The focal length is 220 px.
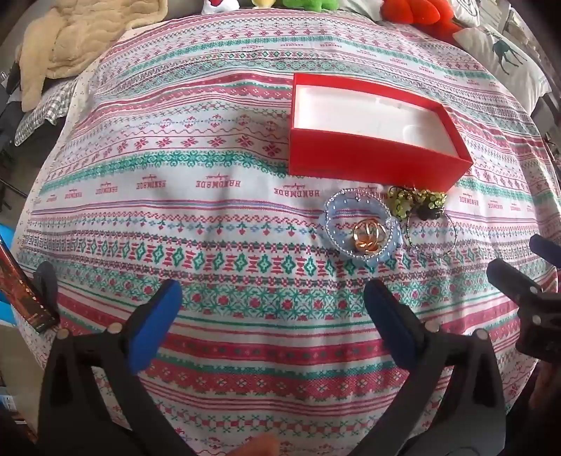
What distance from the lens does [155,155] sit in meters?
0.19

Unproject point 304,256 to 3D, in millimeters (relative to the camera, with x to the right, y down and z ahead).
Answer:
(25, 27, 164)

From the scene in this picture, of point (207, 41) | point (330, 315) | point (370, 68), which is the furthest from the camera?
point (207, 41)

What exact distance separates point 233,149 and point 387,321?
183mm

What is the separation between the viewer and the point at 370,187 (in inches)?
7.51

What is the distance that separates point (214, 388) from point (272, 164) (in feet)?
0.66

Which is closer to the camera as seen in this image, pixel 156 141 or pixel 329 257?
pixel 329 257

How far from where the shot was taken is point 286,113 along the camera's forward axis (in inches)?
9.15

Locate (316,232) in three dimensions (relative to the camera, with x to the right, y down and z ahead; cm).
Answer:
(3.8, 0.9, 17.6)

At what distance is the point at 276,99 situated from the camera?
0.24m

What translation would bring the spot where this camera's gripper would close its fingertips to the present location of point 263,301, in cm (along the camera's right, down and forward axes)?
(-0.5, 2.0, 1.2)

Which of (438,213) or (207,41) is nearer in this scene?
(438,213)

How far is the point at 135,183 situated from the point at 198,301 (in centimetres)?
13.8

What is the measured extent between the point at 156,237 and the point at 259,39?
1.273ft

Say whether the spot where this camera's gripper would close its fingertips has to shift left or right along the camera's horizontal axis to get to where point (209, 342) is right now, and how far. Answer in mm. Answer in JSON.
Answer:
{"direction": "left", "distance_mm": 44}

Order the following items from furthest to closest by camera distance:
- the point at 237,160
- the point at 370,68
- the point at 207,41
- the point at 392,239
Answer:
1. the point at 207,41
2. the point at 370,68
3. the point at 237,160
4. the point at 392,239

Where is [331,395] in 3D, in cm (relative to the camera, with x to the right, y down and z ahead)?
(4.2, 12.2, 11.1)

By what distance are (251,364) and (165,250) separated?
11.3cm

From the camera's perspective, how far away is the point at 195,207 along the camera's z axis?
17.9 centimetres

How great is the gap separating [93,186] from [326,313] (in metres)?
0.28

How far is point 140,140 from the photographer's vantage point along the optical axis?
19.4cm

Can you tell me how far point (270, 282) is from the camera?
14.9 cm

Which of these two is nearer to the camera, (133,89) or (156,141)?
(156,141)

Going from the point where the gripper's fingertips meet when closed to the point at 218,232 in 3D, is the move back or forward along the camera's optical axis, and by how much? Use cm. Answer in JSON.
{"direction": "forward", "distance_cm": 4.1}

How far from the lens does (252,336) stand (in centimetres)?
13.3

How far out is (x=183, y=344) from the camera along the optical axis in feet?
0.42

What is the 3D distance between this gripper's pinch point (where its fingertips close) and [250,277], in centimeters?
2.6
